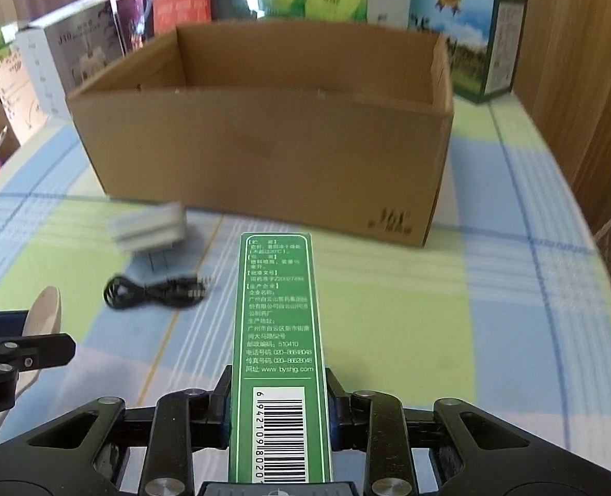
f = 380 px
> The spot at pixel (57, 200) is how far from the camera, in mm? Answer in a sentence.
The camera sees the spot at pixel (57, 200) at a depth of 395 mm.
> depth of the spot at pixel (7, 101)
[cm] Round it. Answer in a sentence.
The spot at pixel (7, 101) has a depth from the camera of 89 cm.
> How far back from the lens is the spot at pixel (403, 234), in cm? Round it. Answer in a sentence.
The estimated depth of the spot at pixel (403, 234) from the camera is 31 cm.
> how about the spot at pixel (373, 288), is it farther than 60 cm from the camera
No
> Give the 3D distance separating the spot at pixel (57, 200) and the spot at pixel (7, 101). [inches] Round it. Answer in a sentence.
The straight-line distance between the spot at pixel (57, 200) and the spot at pixel (7, 101) is 36 in.
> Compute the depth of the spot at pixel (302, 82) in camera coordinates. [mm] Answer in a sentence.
The range from the camera to the spot at pixel (302, 82) is 454 mm.
